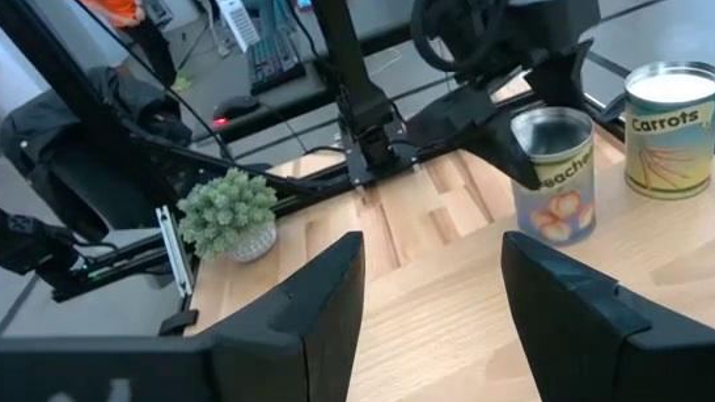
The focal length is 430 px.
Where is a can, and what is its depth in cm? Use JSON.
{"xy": [673, 88], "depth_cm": 32.7}
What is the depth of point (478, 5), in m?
0.292
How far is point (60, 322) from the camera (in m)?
2.096
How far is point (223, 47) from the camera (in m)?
4.307
